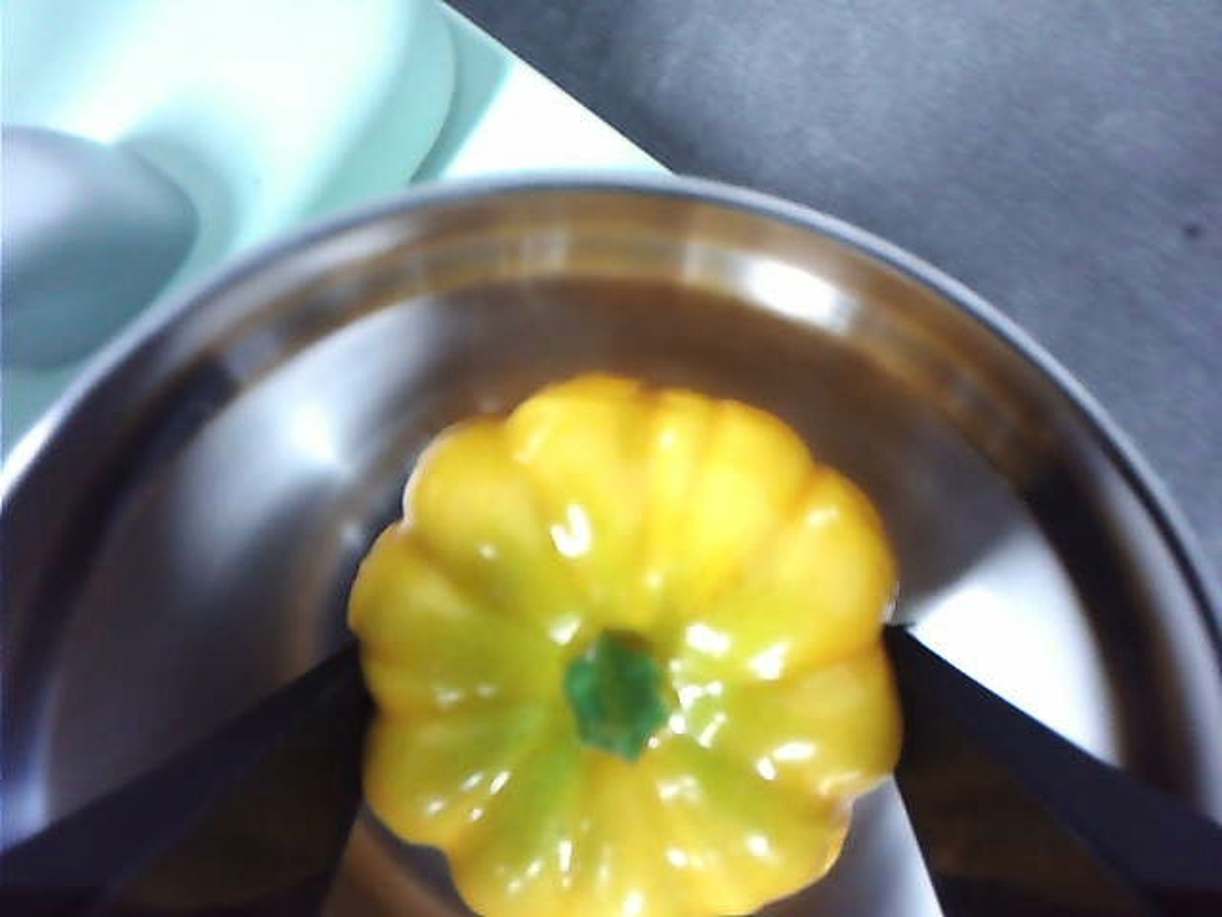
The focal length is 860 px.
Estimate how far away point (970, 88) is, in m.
0.234
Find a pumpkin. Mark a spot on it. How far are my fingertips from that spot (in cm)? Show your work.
Where the fingertips would meet: pixel (633, 662), depth ≈ 12.3 cm
Pumpkin: pixel (627, 639), depth ≈ 9.7 cm
Forward = object depth − fingertip depth = 9.7 − 12.3 = -2.6 cm
Right of the fingertips ≈ -0.1 cm
Down from the fingertips ≈ -0.9 cm
Total distance = √(forward² + right² + down²) = √((-2.6)² + (-0.1)² + (-0.9)²) = 2.8 cm
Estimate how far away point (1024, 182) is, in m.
0.235
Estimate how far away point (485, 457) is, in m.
0.108
